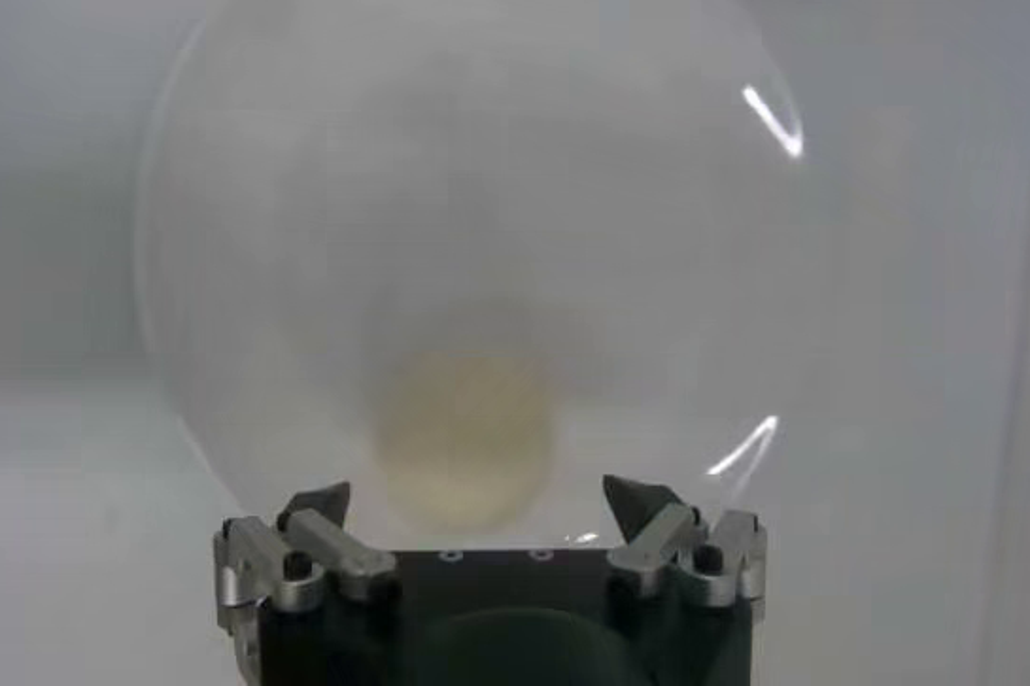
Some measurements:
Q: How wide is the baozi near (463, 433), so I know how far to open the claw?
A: ~8.5 centimetres.
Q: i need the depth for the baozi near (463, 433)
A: ~29.5 centimetres.
